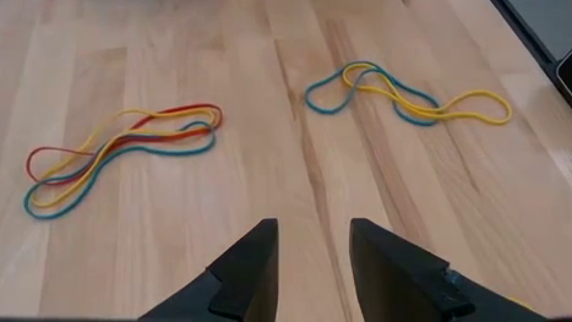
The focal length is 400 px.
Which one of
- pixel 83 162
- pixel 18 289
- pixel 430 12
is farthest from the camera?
pixel 430 12

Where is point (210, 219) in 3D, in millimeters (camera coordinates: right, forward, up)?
(-53, 276, -41)

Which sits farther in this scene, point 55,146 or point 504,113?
point 504,113

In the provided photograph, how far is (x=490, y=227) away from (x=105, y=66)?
0.346 meters

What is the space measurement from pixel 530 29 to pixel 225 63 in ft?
0.977

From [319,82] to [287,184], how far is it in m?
0.108

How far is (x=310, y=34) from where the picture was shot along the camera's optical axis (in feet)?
1.274

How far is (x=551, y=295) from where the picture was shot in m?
0.247

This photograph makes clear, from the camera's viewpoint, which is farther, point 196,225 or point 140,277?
point 196,225

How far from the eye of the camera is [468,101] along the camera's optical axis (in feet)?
1.113

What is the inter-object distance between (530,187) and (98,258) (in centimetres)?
30.9

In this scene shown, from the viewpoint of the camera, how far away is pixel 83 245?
0.264 m

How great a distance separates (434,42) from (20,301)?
39.5 cm

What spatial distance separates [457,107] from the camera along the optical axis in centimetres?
33.6

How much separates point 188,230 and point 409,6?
31.8cm

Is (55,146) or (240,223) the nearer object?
(240,223)

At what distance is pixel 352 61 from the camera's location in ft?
1.204

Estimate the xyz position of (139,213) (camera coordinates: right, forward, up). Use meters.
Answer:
(-0.104, 0.278, -0.037)

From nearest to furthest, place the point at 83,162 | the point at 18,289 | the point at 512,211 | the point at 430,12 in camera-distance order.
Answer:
the point at 18,289 → the point at 512,211 → the point at 83,162 → the point at 430,12

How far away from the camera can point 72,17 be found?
0.405m

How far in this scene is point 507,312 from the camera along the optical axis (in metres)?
0.058

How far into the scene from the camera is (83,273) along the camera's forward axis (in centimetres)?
25.3

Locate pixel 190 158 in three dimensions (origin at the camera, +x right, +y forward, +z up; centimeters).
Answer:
(-7.4, 30.5, 0.2)
